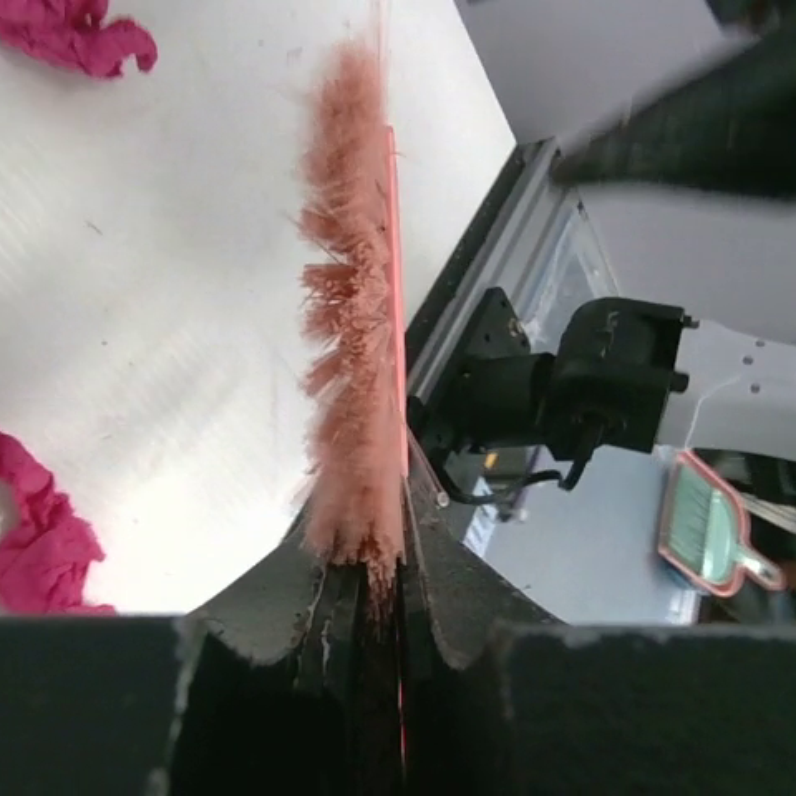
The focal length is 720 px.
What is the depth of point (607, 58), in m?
0.601
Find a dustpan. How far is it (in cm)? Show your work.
Pixel: (703, 521)
Opposite edges: (670, 469), (735, 592)
Apparent span = √((735 - 670)² + (592 - 469)²) = 139 px
True span ≈ 15.4 cm
Depth = focal length × true span / apparent span = 720 × 15.4 / 139 = 79.8 cm
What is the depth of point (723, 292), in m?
0.700
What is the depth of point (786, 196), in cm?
21.2
